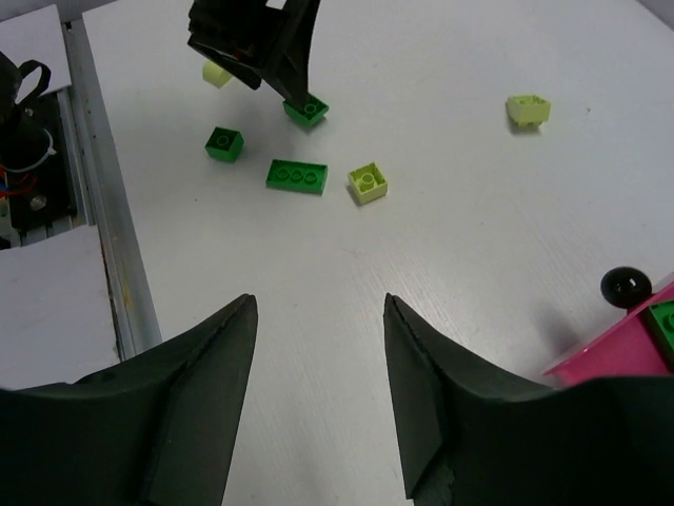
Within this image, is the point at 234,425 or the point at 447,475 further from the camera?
the point at 234,425

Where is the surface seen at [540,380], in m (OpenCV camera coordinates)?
(0.178, 0.106, 0.359)

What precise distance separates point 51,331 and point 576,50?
26.99 inches

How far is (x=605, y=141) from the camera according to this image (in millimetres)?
454

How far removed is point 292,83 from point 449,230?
0.209 meters

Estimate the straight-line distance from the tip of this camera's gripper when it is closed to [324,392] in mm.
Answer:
243

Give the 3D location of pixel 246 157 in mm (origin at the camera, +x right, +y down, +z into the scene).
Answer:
(-107, -120, 486)

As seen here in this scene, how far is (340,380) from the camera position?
373 mm

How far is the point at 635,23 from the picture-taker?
52.2 cm

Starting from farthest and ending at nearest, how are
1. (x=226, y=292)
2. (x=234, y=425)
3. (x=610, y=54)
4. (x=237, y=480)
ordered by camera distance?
(x=610, y=54) → (x=226, y=292) → (x=237, y=480) → (x=234, y=425)

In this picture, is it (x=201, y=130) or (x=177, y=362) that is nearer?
(x=177, y=362)

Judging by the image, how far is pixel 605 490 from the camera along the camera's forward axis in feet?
0.111

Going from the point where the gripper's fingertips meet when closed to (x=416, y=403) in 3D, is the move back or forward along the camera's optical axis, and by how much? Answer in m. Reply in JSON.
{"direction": "back", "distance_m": 0.059}

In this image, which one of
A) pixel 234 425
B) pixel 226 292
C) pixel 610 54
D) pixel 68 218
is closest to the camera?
pixel 234 425

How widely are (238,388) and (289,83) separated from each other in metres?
0.316

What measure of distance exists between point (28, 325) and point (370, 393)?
1.155ft

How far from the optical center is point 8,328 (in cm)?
41.6

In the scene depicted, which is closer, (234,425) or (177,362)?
(177,362)

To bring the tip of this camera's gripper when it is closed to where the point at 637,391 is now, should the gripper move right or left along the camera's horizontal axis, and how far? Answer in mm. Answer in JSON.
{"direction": "right", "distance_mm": 31}

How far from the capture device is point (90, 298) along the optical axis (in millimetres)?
424

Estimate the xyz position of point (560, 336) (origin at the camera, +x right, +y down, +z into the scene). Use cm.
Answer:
(20.3, 7.0, 37.2)

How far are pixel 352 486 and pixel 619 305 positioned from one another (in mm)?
248

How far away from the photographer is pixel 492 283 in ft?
1.307

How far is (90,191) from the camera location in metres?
0.490

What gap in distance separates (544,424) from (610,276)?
1.018 ft

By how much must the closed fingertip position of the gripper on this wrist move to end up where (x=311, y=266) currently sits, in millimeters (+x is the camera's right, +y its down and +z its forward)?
(-20, -9, 273)

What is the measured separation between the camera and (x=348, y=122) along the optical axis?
19.48 inches
